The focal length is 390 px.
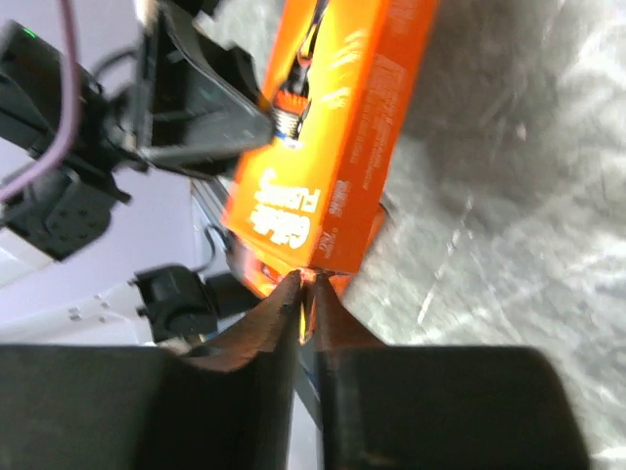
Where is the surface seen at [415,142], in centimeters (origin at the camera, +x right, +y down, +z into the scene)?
(5.8, -5.6, 23.5)

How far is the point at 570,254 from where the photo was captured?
17.1 centimetres

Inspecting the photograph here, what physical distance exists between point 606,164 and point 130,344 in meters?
0.45

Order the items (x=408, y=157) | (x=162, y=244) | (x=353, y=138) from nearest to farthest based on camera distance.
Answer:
(x=353, y=138), (x=408, y=157), (x=162, y=244)

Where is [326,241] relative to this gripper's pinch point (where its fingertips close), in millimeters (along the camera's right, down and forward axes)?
(8, -15, 5)

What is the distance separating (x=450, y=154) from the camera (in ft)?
0.70

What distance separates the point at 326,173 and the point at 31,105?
0.750 ft

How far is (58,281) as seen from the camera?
2.237ft

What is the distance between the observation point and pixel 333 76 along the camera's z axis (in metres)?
0.16

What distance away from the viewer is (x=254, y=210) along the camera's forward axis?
195 mm

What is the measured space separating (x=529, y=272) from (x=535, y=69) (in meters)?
0.10

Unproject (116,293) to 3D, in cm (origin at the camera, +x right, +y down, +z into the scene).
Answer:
(-22.9, 6.8, 42.8)

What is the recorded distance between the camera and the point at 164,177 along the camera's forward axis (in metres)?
0.69

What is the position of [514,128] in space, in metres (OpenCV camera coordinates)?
(0.092, -0.049, 0.181)

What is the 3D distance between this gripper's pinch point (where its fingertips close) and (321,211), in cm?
2.7

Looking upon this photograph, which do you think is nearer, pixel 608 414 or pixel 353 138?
pixel 353 138

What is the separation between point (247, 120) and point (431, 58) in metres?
0.11

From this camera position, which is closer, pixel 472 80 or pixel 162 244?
pixel 472 80

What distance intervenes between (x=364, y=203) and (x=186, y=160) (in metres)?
0.12

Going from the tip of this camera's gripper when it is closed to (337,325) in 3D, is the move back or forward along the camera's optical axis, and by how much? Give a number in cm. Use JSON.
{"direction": "back", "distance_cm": 5.7}

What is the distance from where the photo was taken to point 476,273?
0.22m

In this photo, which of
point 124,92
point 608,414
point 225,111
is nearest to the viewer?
point 608,414

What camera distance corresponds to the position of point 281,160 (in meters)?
0.19

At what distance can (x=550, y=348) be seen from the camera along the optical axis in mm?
190

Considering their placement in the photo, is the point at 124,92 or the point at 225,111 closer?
the point at 225,111

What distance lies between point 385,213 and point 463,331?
0.305 feet

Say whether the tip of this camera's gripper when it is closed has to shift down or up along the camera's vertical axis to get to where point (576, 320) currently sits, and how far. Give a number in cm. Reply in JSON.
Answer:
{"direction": "down", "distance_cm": 2.2}
